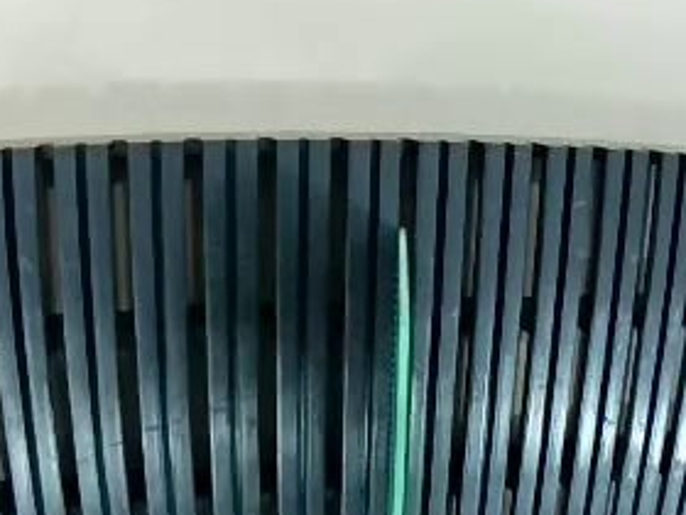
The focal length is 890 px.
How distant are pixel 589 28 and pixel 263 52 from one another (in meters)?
0.09

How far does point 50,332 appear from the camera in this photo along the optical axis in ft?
0.63

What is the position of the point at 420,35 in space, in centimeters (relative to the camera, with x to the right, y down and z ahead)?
(1.9, -5.6, 21.4)

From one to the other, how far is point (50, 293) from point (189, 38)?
2.65 inches

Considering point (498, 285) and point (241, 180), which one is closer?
point (241, 180)

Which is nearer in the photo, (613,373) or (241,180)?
(241,180)

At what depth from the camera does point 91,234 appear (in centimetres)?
18.5

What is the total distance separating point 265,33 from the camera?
206 millimetres

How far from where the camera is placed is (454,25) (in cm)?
21.5

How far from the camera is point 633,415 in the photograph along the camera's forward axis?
223mm

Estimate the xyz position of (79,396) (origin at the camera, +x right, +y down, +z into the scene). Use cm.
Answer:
(-6.0, 3.0, 19.2)

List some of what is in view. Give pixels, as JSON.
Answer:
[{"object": "BCB", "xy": [403, 403]}]

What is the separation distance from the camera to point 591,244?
21.4cm

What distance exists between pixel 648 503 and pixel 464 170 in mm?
111

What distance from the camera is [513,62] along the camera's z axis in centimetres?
22.0

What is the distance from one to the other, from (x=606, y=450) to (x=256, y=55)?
0.449ft

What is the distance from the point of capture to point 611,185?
0.21 meters
